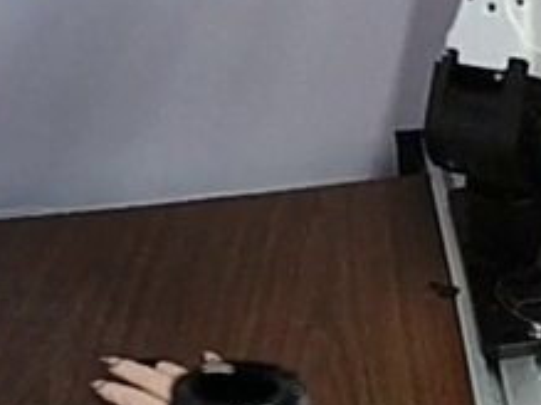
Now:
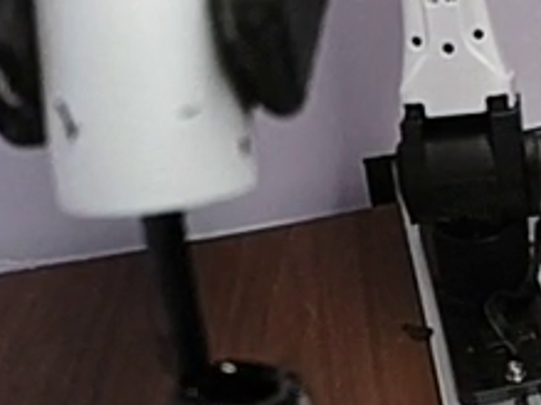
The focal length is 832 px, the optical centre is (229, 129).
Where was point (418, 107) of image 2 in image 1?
moved
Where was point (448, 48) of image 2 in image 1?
[491, 7]
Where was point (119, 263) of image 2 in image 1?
[154, 212]
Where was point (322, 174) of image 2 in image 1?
[355, 141]
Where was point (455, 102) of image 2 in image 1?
moved
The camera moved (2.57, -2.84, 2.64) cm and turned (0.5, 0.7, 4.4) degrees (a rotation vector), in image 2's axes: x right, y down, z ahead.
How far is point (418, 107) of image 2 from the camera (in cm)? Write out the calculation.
In image 1: it moved, so can't triangulate
Estimated depth ≈ 44.4 cm
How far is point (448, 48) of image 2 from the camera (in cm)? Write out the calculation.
In image 1: (491, 7)
Lens distortion: too large to triangulate
Estimated depth ≈ 43.6 cm
